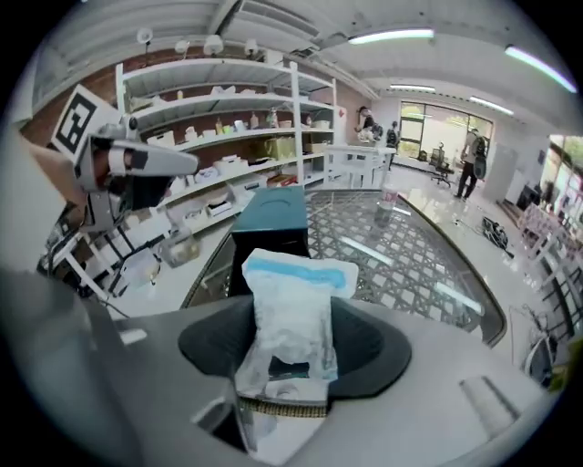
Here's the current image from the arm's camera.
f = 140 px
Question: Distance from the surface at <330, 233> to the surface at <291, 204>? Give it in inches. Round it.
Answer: Just about 5 inches.

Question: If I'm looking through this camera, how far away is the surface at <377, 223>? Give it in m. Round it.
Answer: The surface at <377, 223> sits about 0.38 metres away.

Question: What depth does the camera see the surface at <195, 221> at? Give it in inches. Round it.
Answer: 51 inches.

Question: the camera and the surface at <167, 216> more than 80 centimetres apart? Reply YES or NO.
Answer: YES

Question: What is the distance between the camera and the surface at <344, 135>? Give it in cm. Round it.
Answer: 255 centimetres, roughly.

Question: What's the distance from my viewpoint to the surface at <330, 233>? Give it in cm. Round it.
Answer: Around 37 centimetres.

